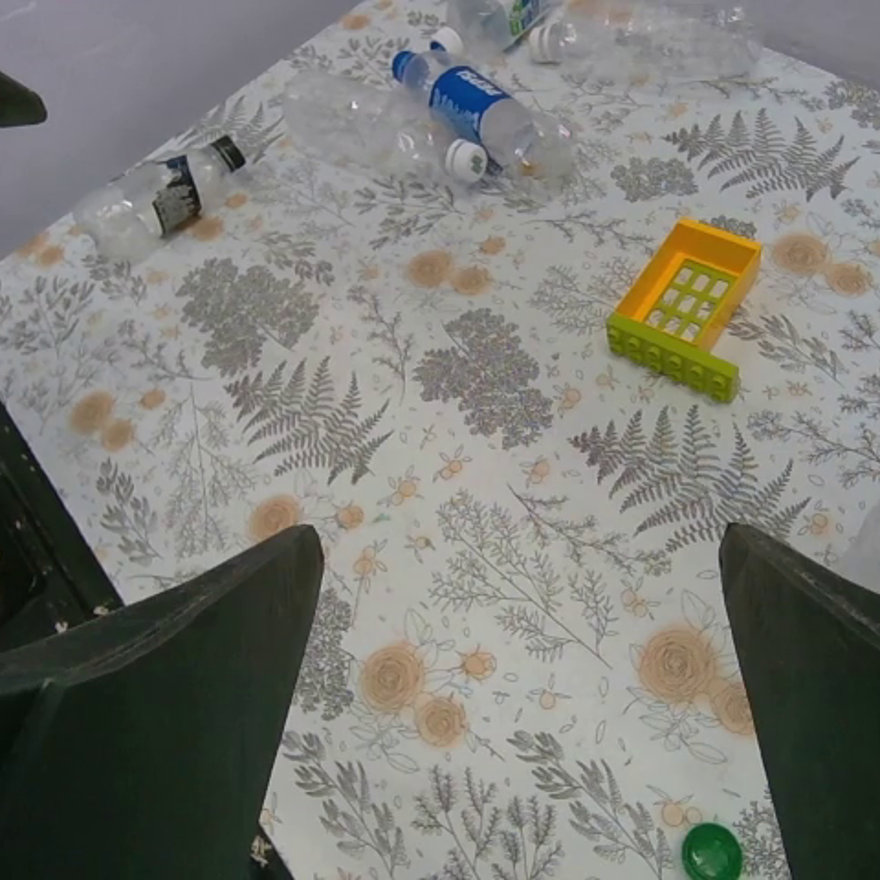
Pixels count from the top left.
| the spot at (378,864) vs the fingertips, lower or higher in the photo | Lower. |
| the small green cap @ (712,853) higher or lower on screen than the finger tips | Lower. |
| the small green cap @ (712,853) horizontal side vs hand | Right. |
